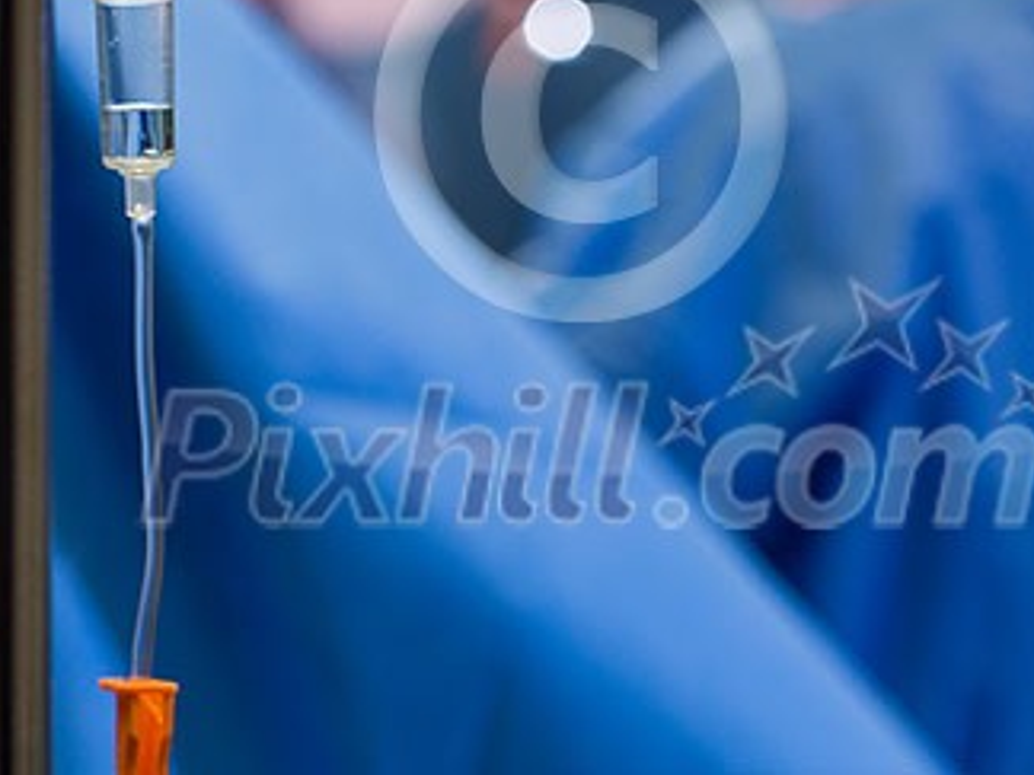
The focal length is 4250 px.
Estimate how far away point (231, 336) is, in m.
1.17
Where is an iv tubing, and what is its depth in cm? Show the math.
Location: (148, 444)
Edge pixels: (148, 215), (148, 674)
Apparent span = 674 - 215 = 459 px
Physical span: about 11.4 cm
Depth = focal length * physical span / apparent span = 4250 * 11.4 / 459 = 105.6 cm
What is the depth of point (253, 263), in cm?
119.5
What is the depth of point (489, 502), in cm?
115.6
